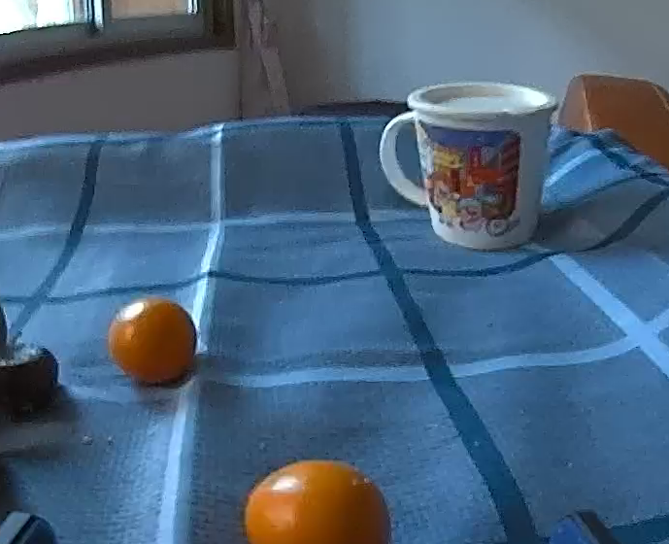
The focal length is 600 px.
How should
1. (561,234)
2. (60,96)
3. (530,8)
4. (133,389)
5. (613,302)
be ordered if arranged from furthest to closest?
(530,8), (60,96), (561,234), (613,302), (133,389)

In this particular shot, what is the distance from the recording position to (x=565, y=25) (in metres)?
2.148

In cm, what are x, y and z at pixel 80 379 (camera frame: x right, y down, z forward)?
(-11.0, 4.5, 23.7)

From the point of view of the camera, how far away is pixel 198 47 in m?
2.209

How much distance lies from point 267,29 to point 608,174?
230.0 cm

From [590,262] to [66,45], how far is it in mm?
1816

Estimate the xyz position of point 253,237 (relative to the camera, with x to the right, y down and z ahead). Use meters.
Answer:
(-0.053, -0.023, 0.393)

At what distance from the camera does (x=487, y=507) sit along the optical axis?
170mm

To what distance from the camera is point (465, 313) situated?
0.297m

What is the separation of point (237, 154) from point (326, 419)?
11.56 inches

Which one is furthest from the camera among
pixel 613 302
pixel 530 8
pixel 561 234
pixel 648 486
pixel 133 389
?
pixel 530 8

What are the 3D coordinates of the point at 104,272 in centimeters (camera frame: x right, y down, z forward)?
(-14.2, -0.2, 34.8)

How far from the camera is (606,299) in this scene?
28.9 centimetres

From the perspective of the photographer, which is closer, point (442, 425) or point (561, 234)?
point (442, 425)

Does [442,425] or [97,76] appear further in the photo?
[97,76]

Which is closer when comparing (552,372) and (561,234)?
(552,372)

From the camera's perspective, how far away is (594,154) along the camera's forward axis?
1.395 ft

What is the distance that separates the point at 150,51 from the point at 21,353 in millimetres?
2006

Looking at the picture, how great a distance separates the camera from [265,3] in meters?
2.409

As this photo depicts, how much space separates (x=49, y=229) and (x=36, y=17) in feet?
5.201

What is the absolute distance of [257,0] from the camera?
7.754 feet

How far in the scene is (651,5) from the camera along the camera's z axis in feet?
6.425

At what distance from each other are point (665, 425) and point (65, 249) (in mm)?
375
